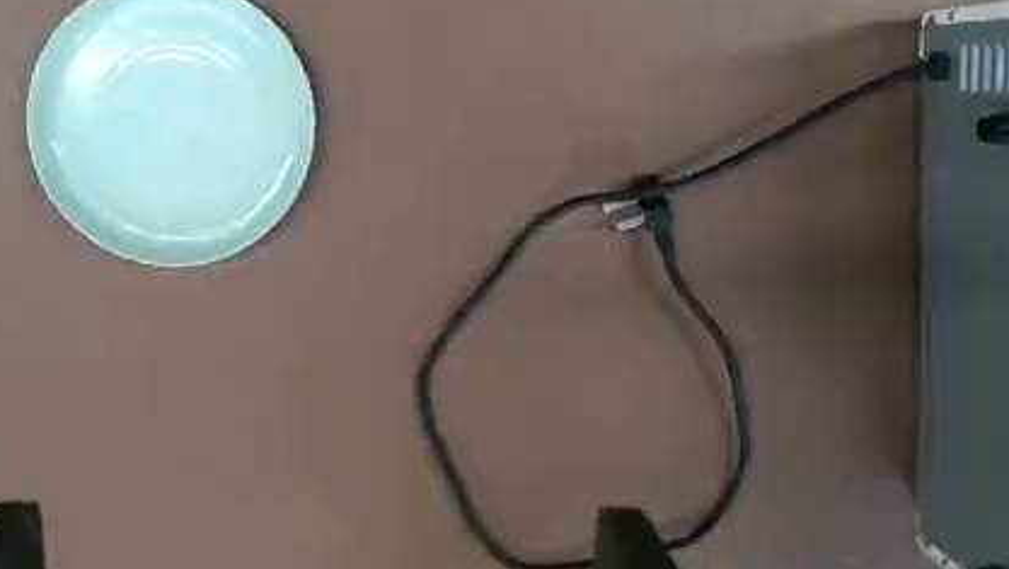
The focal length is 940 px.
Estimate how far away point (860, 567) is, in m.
0.675
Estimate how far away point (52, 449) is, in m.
0.654
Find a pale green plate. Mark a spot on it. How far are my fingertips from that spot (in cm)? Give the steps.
Where the fingertips would meet: pixel (324, 521), depth ≈ 15.6 cm
Pale green plate: pixel (168, 105), depth ≈ 61.2 cm
Ahead = object depth - fingertip depth = 61.2 - 15.6 = 45.6 cm
Right of the fingertips ≈ -12.6 cm
Down from the fingertips ≈ -12.3 cm
Total distance = sqrt(ahead^2 + right^2 + down^2) = sqrt(45.6^2 + (-12.6)^2 + (-12.3)^2) = 48.9 cm
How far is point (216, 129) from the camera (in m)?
0.615
